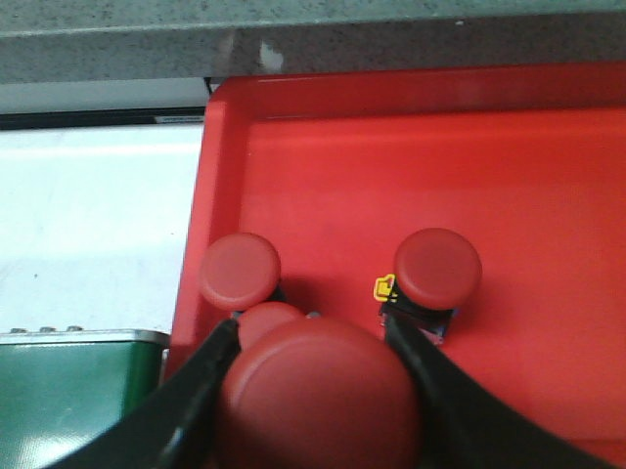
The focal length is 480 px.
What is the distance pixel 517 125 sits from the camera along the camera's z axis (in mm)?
336

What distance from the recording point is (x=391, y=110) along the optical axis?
0.343m

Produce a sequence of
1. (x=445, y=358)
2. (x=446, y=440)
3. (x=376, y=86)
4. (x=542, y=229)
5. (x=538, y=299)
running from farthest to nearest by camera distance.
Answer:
1. (x=376, y=86)
2. (x=542, y=229)
3. (x=538, y=299)
4. (x=445, y=358)
5. (x=446, y=440)

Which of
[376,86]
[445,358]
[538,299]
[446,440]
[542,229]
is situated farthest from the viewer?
[376,86]

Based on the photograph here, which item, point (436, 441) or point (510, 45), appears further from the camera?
point (510, 45)

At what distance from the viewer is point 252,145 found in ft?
1.140

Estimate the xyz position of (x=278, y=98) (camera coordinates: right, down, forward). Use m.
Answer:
(-0.022, -0.087, 0.337)

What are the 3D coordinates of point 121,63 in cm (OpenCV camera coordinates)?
(-11.6, -9.8, 29.9)

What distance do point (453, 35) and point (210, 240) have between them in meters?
0.182

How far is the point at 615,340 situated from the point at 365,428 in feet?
0.805

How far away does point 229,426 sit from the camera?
82 millimetres

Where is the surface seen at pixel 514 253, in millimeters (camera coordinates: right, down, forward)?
(124, 18, 294)

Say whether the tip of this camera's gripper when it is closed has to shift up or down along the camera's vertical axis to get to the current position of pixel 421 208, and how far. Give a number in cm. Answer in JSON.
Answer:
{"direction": "up", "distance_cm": 4.1}

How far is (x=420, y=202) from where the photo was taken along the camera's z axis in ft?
1.032

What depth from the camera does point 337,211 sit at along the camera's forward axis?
1.035 feet

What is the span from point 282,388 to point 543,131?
31.3 cm

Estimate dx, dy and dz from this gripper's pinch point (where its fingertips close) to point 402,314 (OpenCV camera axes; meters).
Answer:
(0.045, 0.015, 0.131)

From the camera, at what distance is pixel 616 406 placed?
248 mm

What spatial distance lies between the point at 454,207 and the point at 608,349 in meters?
0.115

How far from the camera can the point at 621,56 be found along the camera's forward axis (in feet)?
0.939

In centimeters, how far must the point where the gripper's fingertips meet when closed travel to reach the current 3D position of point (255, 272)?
10.8

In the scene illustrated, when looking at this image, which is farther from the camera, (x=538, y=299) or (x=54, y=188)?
(x=54, y=188)

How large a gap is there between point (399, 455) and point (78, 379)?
0.585 feet

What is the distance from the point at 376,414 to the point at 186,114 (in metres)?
0.326

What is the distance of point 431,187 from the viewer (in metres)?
0.319

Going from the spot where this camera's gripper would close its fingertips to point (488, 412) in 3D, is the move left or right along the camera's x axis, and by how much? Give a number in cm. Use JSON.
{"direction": "right", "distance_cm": 2.4}

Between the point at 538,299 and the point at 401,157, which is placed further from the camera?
the point at 401,157
